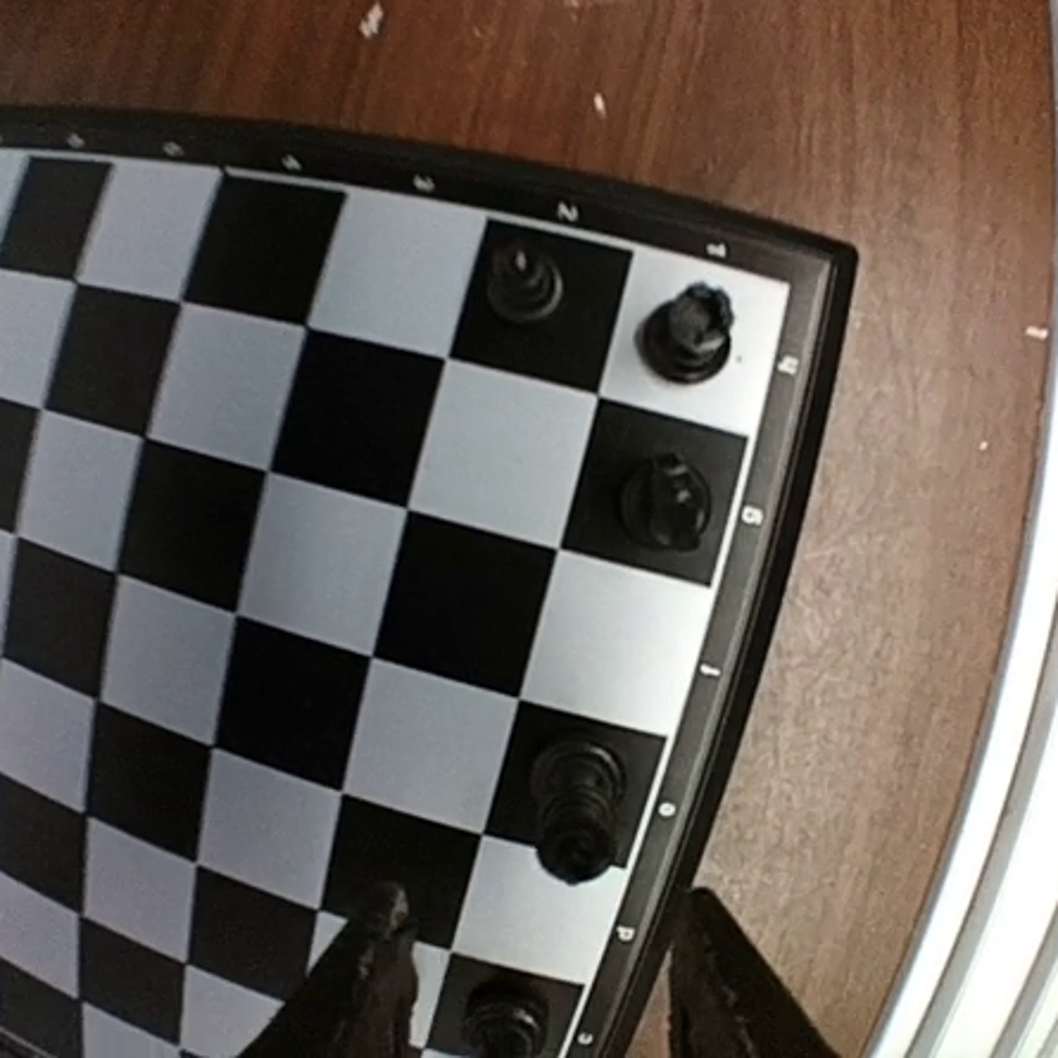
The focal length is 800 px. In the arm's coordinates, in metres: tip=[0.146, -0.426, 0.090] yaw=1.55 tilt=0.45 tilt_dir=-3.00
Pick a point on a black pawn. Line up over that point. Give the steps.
Black pawn: at (578, 778)
Spot straight below the gripper: (557, 854)
Error right in the image ~ 0.002 m
Error up in the image ~ 0.004 m
Image right, in the arm's axes = (cos(yaw), sin(yaw)) = (cos(1.55), sin(1.55)) = (0.021, 1.000)
Image up, in the arm's axes = (-sin(yaw), cos(yaw)) = (-1.000, 0.021)
Move = error right * image right + error up * image up = 0.002 * (0.021, 1.000) + 0.004 * (-1.000, 0.021) = (-0.004, 0.002) m
Goal = tip + move = (0.146, -0.426) + (-0.004, 0.002) = (0.142, -0.424) m
Distance to move = sqrt((-0.004)**2 + 0.002**2) = 0.004 m
Lined up before the move (within 0.02 m)? 0.004 < 0.02, so yes
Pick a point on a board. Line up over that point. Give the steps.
Board: at (215, 559)
Spot straight below the gripper: (557, 854)
Error right in the image ~ -0.076 m
Error up in the image ~ 0.044 m
Image right, in the arm's axes = (cos(yaw), sin(yaw)) = (cos(1.55), sin(1.55)) = (0.021, 1.000)
Image up, in the arm's axes = (-sin(yaw), cos(yaw)) = (-1.000, 0.021)
Move = error right * image right + error up * image up = -0.076 * (0.021, 1.000) + 0.044 * (-1.000, 0.021) = (-0.046, -0.075) m
Goal = tip + move = (0.146, -0.426) + (-0.046, -0.075) = (0.100, -0.501) m
Distance to move = sqrt((-0.046)**2 + (-0.075)**2) = 0.088 m
Lined up before the move (within 0.02 m)? 0.088 >= 0.02, so no
